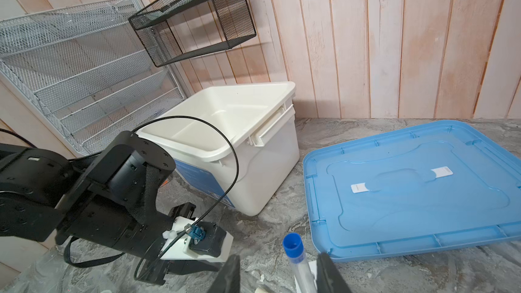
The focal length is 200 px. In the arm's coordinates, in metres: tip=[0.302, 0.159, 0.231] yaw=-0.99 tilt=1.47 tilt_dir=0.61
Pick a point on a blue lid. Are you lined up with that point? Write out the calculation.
Blue lid: pixel (422, 188)
Where the gripper would land if it went straight down: below the image
Offset right in the image ≈ 0.193 m
Offset up in the image ≈ 0.194 m
Image right, in the arm's axes = (cos(yaw), sin(yaw)) = (cos(-0.99), sin(-0.99)) = (0.549, -0.836)
Image up, in the arm's axes = (-sin(yaw), cos(yaw)) = (0.836, 0.549)
Move = offset right · image right + offset up · image up = 0.193 · (0.549, -0.836) + 0.194 · (0.836, 0.549) = (0.268, -0.055) m
Target = tip + move = (0.302, 0.159) + (0.268, -0.055) = (0.570, 0.104) m
Distance to move = √(0.268² + (-0.055)²) = 0.274 m
Lined up (within 0.02 m)? 0.274 ≥ 0.02, so no
